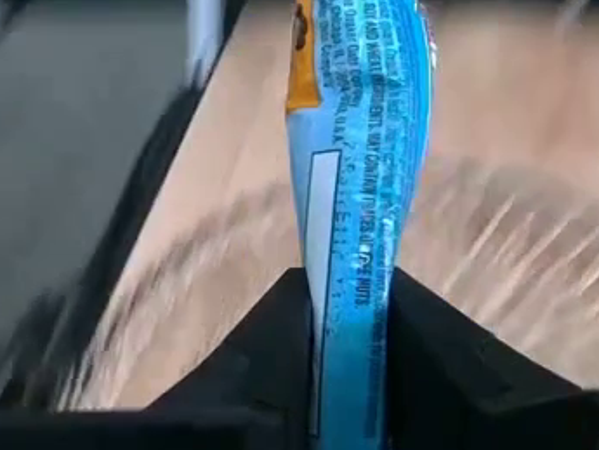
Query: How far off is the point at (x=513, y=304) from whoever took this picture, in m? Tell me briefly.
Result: Close to 0.315 metres.
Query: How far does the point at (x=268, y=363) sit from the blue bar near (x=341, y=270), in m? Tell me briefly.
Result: Somewhere around 0.023 metres.
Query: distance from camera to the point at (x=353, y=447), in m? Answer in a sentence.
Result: The camera is 0.084 metres from the point at (x=353, y=447).
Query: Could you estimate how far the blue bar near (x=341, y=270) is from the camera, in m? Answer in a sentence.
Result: The blue bar near (x=341, y=270) sits about 0.086 metres away.
